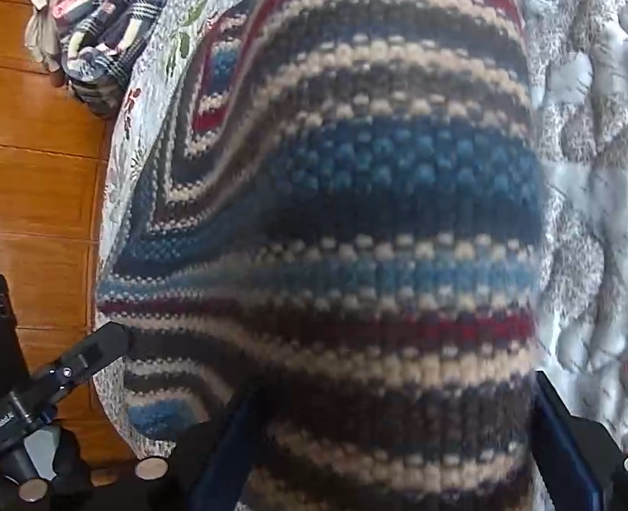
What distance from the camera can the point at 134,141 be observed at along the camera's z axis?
65.9 cm

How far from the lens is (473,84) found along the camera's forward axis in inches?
3.59

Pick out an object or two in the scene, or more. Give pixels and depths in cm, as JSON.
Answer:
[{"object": "knit", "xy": [364, 219], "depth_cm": 9.3}]

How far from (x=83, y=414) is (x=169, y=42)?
1768 millimetres

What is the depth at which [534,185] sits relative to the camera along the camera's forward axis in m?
0.093

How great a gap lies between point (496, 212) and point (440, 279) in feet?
0.062

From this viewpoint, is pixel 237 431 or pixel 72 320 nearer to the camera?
pixel 237 431

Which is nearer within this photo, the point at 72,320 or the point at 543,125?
the point at 543,125

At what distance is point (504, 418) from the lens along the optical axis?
0.086 metres

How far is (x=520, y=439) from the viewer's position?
8.8 centimetres

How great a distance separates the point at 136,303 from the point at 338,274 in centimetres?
18.6

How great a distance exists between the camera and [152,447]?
426 mm

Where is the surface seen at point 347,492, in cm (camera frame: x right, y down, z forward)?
(0.6, 5.7, 9.6)

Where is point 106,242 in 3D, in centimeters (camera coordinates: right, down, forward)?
(-41.8, -2.6, 81.7)

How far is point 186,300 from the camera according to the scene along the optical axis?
0.726 feet

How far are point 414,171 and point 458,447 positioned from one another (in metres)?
0.060

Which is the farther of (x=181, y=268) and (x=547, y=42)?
(x=181, y=268)

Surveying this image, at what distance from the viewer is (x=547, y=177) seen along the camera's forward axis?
12.5cm
